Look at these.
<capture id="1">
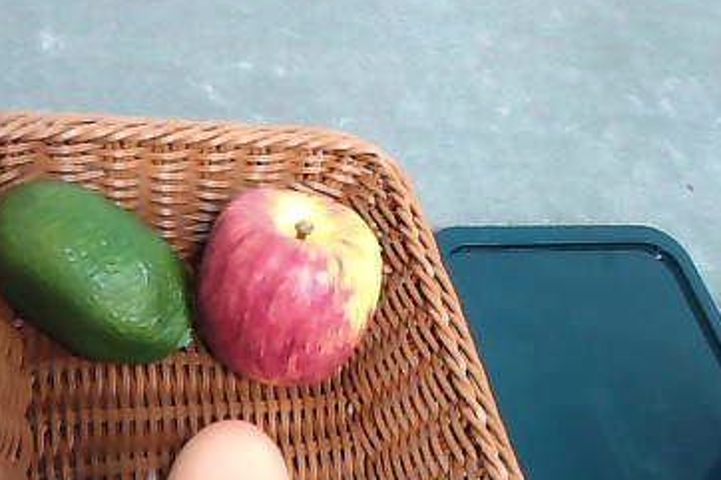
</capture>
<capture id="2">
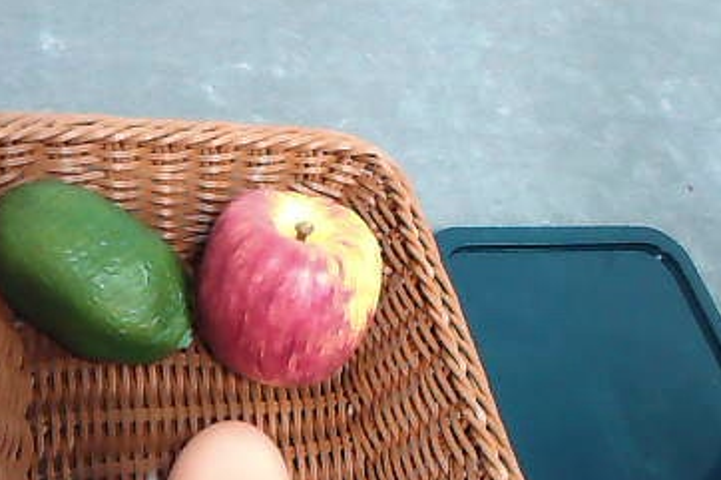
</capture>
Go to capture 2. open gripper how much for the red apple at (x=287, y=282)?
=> 6.9cm
